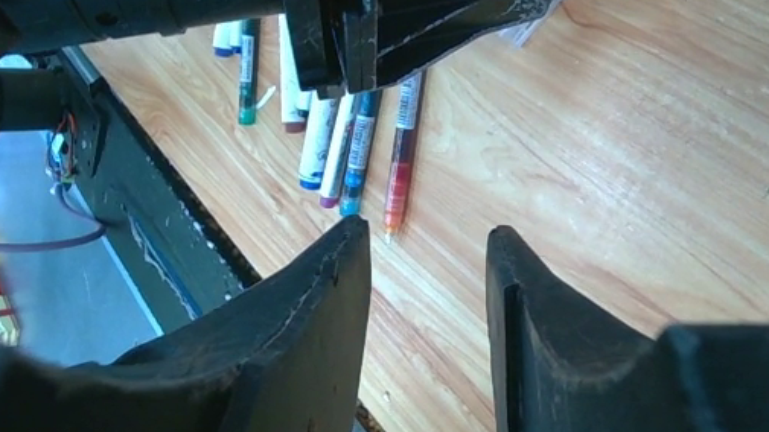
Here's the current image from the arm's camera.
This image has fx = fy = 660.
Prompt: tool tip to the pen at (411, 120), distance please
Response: 181 millimeters.

